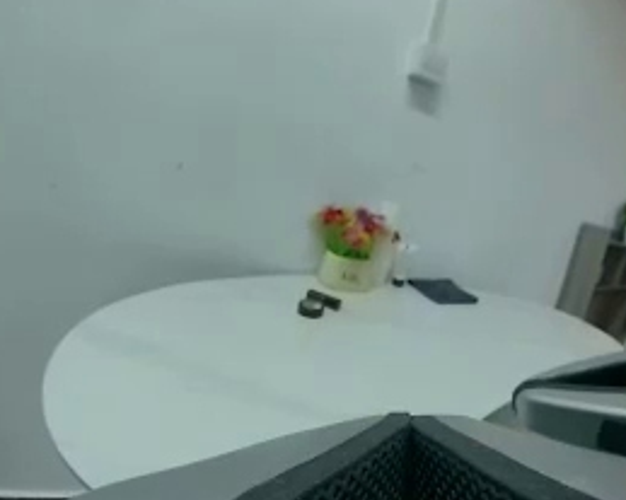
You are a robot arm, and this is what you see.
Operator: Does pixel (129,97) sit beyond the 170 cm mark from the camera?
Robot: No.
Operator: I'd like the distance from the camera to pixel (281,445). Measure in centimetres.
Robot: 9.7 cm.
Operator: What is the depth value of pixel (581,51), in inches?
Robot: 39.8 in.
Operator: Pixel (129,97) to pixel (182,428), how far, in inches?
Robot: 23.4 in.
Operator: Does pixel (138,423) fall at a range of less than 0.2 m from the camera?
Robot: No.
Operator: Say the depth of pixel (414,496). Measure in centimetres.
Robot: 9.6 cm.
